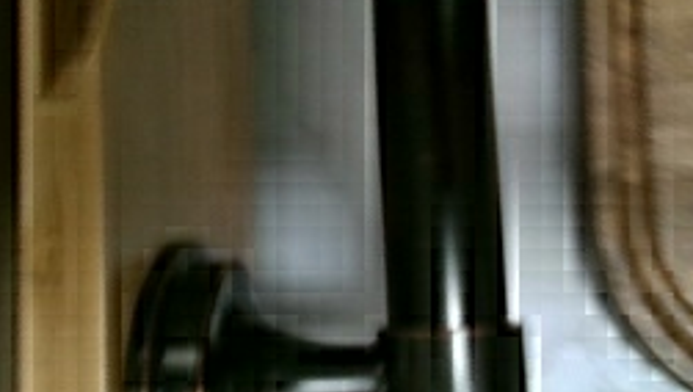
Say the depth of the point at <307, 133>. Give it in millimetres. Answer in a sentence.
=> The point at <307, 133> lies at roughly 239 millimeters from the camera.
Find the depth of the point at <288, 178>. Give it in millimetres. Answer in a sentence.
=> The point at <288, 178> is at a depth of 239 millimeters.
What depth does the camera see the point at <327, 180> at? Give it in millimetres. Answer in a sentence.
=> The point at <327, 180> is at a depth of 237 millimeters.
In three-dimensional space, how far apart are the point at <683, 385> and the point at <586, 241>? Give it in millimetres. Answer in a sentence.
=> Measured in 3D, the distance from the point at <683, 385> to the point at <586, 241> is 43 millimeters.
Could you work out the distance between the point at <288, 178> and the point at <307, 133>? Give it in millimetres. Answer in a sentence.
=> A straight line from the point at <288, 178> to the point at <307, 133> would be 13 millimeters long.
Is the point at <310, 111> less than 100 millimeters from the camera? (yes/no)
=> No
